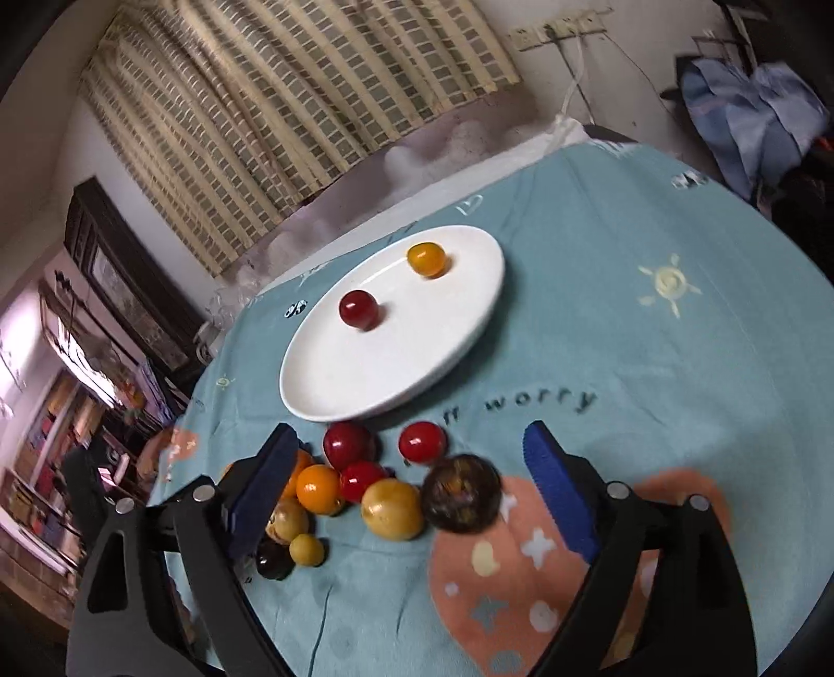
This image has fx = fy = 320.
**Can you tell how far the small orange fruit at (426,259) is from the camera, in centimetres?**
32.8 cm

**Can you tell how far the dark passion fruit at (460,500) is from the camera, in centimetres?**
14.6 cm

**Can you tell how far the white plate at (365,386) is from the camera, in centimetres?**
28.2 cm

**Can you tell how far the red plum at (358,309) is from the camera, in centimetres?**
32.2 cm

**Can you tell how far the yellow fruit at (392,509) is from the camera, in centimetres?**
15.5 cm

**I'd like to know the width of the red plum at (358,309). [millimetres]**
42 mm

